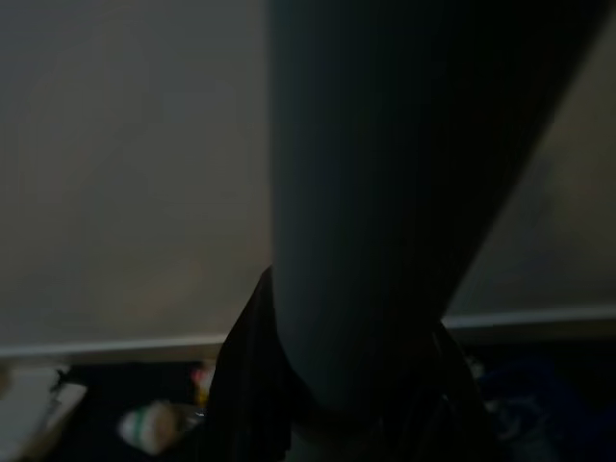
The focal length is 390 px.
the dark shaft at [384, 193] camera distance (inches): 1.9
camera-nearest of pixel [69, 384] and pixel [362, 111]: pixel [362, 111]
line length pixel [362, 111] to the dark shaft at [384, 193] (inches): 0.4
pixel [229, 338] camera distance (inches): 2.9
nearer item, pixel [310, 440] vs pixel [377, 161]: pixel [377, 161]
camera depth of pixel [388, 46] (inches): 1.5
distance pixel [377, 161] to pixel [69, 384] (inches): 25.6
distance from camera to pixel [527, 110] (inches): 1.7
